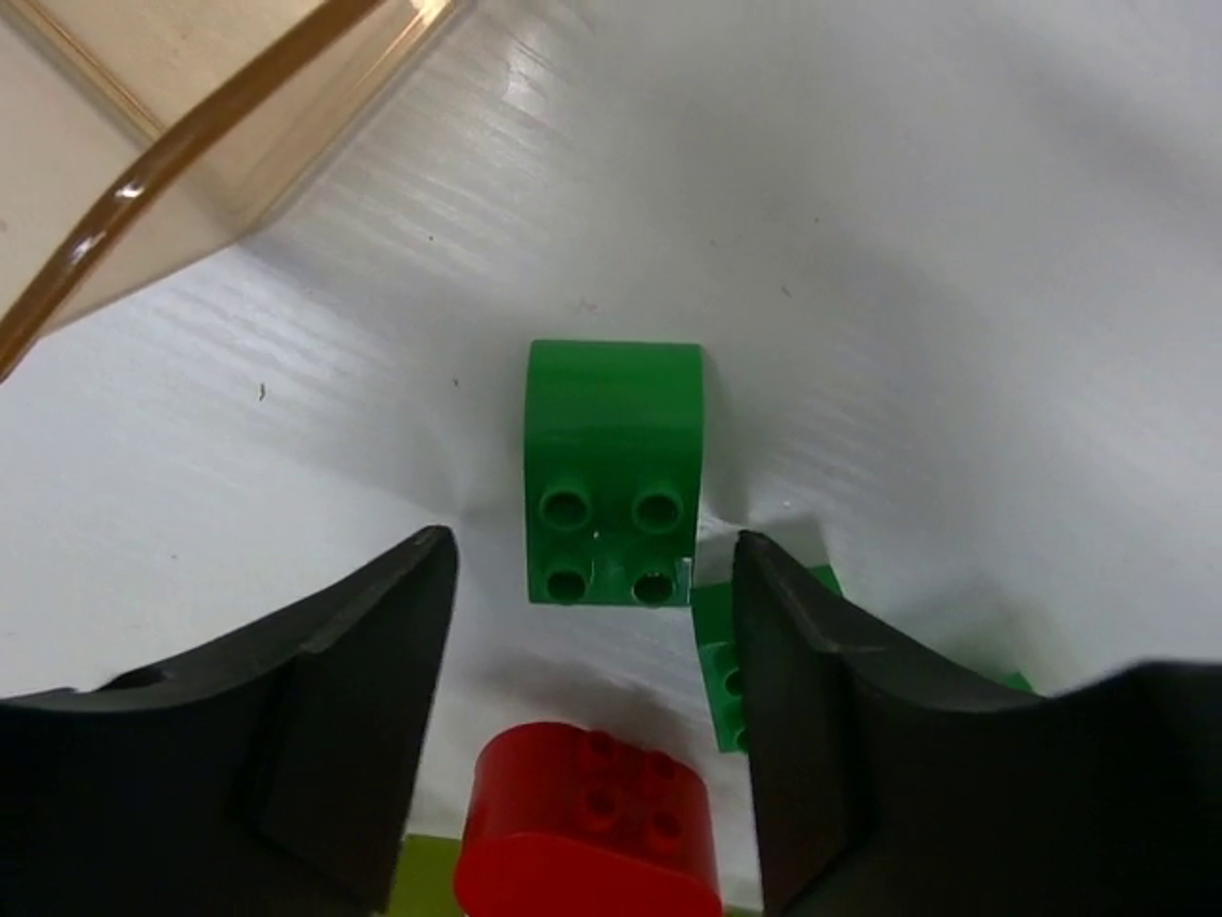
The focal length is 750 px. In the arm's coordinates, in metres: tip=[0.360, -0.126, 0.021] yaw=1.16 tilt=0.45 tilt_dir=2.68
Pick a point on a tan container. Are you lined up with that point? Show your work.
Tan container: at (210, 104)
Spot straight below the gripper: (580, 549)
Offset right in the image ≈ -0.059 m
Offset up in the image ≈ 0.081 m
Image right, in the arm's axes = (cos(yaw), sin(yaw)) = (cos(1.16), sin(1.16)) = (0.399, 0.917)
Image up, in the arm's axes = (-sin(yaw), cos(yaw)) = (-0.917, 0.399)
Move = offset right * image right + offset up * image up = -0.059 * (0.399, 0.917) + 0.081 * (-0.917, 0.399) = (-0.098, -0.022) m
Target = tip + move = (0.360, -0.126) + (-0.098, -0.022) = (0.262, -0.148) m
Length of the move = sqrt((-0.098)^2 + (-0.022)^2) = 0.100 m
Lined up (within 0.02 m)? 0.100 >= 0.02, so no
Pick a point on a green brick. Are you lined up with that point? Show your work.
Green brick: at (613, 430)
Spot straight below the gripper: (580, 549)
Offset right in the image ≈ 0.006 m
Offset up in the image ≈ 0.029 m
Image right, in the arm's axes = (cos(yaw), sin(yaw)) = (cos(1.16), sin(1.16)) = (0.399, 0.917)
Image up, in the arm's axes = (-sin(yaw), cos(yaw)) = (-0.917, 0.399)
Move = offset right * image right + offset up * image up = 0.006 * (0.399, 0.917) + 0.029 * (-0.917, 0.399) = (-0.024, 0.017) m
Target = tip + move = (0.360, -0.126) + (-0.024, 0.017) = (0.336, -0.109) m
Length of the move = sqrt((-0.024)^2 + 0.017^2) = 0.029 m
Lined up (within 0.02 m)? 0.029 >= 0.02, so no
